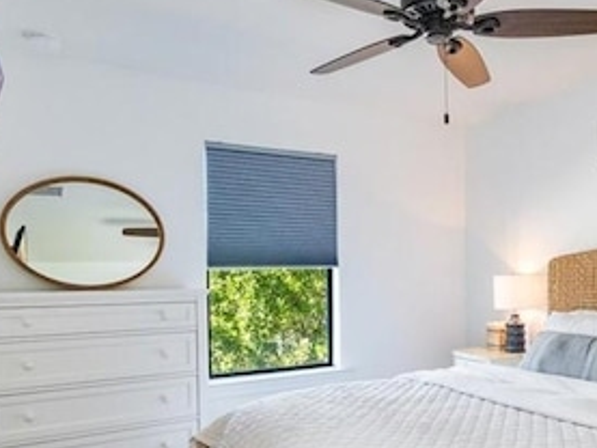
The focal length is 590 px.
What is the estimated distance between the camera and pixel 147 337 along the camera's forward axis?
3.14m

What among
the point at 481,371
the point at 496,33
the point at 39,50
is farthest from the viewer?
the point at 39,50

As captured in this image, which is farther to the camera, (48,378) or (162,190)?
(162,190)

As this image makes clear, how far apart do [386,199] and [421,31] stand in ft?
7.07

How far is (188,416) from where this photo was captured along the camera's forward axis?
125 inches

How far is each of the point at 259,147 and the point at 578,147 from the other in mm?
2018

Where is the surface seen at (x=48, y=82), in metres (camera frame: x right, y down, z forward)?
(-1.26, -0.72, 3.53)

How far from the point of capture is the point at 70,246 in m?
3.47

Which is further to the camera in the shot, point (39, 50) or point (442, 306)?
point (442, 306)

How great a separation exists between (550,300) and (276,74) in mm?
2162

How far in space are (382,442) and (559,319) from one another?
1793mm

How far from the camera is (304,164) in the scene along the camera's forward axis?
13.4ft

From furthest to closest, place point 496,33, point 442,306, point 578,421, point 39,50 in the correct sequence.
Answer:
point 442,306
point 39,50
point 496,33
point 578,421

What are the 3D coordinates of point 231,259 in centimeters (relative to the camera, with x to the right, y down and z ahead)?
(-38, 24, 385)

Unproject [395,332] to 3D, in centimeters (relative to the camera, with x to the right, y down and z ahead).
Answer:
(72, 80, 418)

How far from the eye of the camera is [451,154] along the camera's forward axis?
4.53 m

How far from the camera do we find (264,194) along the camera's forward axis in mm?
3951

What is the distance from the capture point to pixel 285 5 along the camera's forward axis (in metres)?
2.76

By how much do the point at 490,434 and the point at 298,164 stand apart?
2589mm

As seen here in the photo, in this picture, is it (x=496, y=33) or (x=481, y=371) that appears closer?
(x=496, y=33)

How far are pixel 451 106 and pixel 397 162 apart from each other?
0.56 m

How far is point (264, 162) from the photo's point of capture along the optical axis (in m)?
3.97

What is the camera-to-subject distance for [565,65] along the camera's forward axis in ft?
10.6
